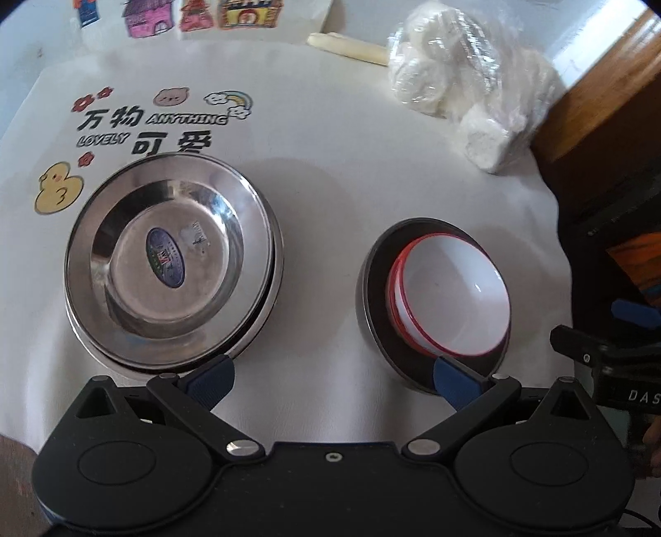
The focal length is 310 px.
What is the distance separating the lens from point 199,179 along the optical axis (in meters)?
0.21

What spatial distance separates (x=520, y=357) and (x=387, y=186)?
0.702 ft

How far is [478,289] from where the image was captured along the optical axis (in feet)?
0.69

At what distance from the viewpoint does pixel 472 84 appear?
24.3 cm

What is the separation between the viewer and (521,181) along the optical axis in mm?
336

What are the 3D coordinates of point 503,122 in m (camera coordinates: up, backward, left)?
(0.162, -0.246, -0.171)

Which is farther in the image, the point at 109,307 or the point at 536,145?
the point at 536,145

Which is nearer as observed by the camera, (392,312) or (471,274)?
(392,312)

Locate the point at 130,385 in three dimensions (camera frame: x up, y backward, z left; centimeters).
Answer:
(-7.2, -17.6, 14.4)

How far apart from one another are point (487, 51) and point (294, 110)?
0.686 feet

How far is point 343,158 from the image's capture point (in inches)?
10.84

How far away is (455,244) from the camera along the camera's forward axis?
0.21 m

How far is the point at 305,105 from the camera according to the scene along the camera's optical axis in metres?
0.29

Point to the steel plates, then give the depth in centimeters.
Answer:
(174, 264), 20.3 centimeters

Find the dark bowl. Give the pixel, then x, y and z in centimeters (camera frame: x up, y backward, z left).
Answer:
[372, 289], at (-0.3, -18.1, -2.3)

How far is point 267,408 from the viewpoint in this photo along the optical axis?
7.81 inches

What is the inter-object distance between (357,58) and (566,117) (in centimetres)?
31.1

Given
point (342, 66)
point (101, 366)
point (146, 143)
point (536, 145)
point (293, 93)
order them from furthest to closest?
1. point (536, 145)
2. point (342, 66)
3. point (293, 93)
4. point (146, 143)
5. point (101, 366)
